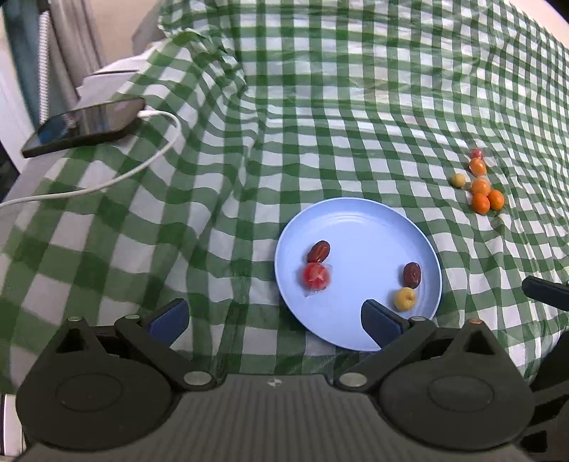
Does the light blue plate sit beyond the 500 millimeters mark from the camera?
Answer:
No.
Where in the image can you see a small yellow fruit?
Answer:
(404, 299)
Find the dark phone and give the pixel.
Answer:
(86, 125)
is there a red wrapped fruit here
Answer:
Yes.
